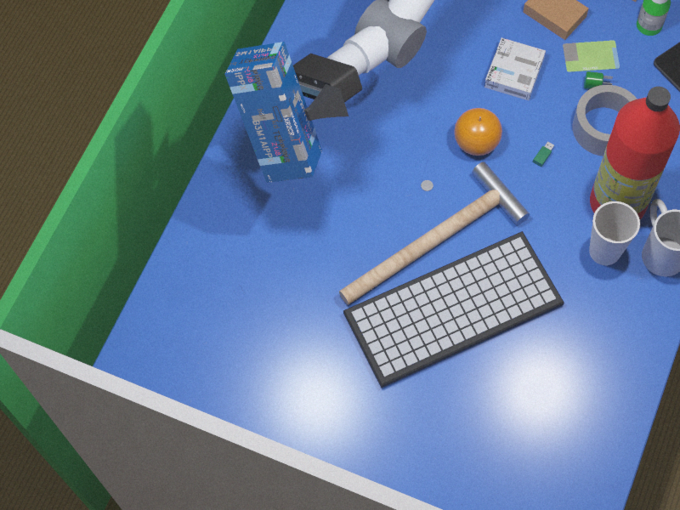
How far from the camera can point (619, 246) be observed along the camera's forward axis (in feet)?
6.096

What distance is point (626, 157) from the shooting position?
1782 millimetres

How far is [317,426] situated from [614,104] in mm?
699

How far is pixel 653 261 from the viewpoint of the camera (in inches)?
74.99

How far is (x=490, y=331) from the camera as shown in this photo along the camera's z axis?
188.5 cm

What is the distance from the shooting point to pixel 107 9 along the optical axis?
3.061 meters

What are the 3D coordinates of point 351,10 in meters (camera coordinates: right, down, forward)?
(0.019, -0.407, 2.139)

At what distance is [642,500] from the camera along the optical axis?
2549mm

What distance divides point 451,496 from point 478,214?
43.4 cm

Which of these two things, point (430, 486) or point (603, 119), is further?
point (603, 119)

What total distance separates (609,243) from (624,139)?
6.59 inches

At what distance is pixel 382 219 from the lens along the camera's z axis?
197.9cm

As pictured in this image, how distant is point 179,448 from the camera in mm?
1652

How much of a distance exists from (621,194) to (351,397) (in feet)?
1.614

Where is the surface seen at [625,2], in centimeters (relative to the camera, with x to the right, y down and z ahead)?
(47.3, -41.8, 213.2)

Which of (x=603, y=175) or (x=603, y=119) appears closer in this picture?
(x=603, y=175)
